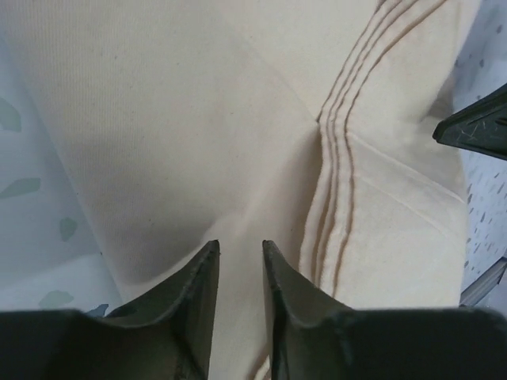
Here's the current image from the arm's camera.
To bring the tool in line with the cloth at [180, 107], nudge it left.
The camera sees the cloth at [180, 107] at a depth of 14 cm.
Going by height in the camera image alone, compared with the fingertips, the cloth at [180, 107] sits higher.
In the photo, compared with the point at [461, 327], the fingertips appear higher.
